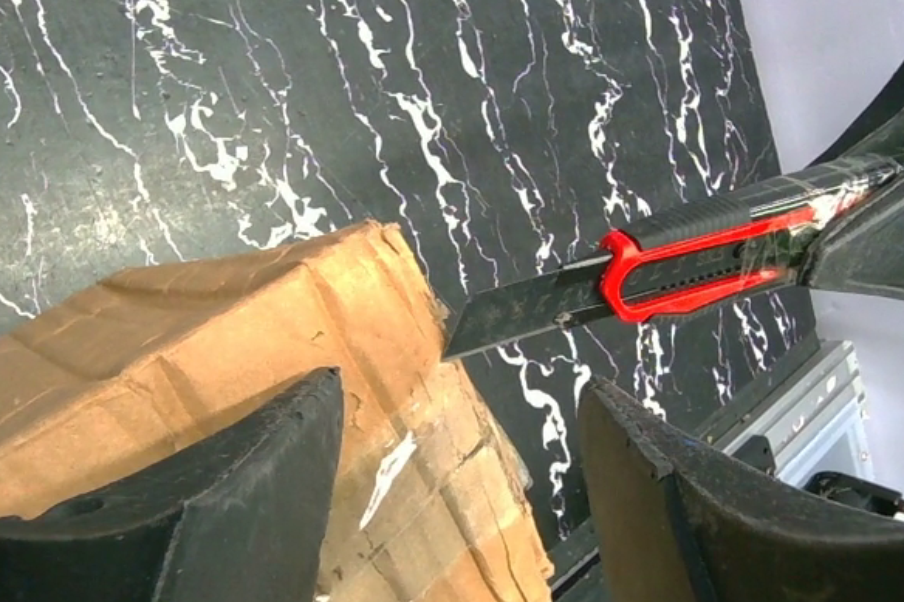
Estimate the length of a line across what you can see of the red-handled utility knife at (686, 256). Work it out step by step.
Real size: about 3.0 cm
Edge pixels: (672, 209), (702, 309)
Size in pixels = sqrt((702 - 672)^2 + (309 - 209)^2) = 104 px
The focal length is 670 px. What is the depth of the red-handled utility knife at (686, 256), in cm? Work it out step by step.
Depth = focal length * real size / size in pixels = 670 * 3.0 / 104 = 19.3 cm
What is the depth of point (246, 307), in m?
0.145
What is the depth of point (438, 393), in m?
0.169
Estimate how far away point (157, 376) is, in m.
0.134
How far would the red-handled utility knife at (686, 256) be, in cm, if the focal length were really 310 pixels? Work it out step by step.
Depth = focal length * real size / size in pixels = 310 * 3.0 / 104 = 8.9 cm
